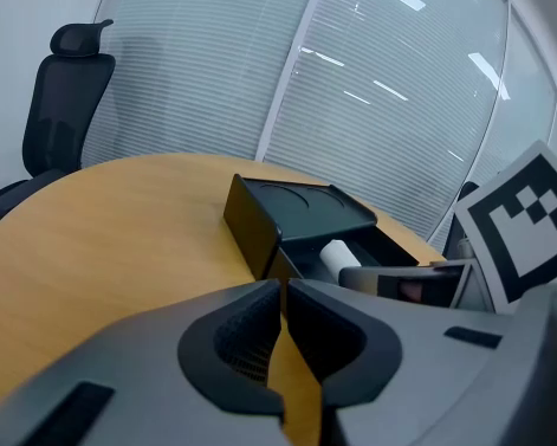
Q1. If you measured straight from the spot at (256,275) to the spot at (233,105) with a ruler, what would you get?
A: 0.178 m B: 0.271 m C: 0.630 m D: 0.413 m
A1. C: 0.630 m

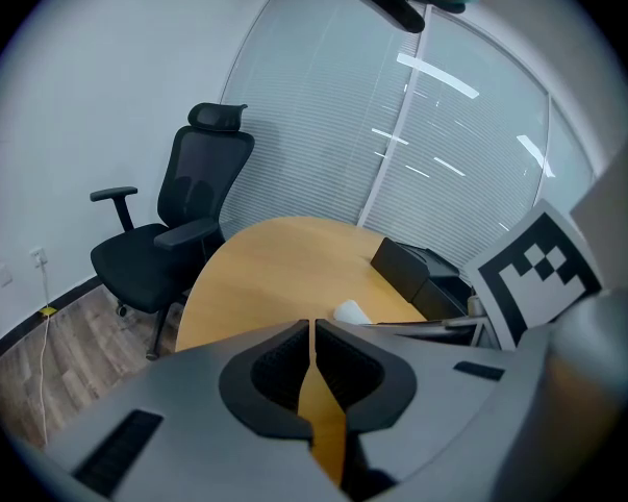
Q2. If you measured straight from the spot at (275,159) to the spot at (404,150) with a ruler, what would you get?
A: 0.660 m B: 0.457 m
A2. A: 0.660 m

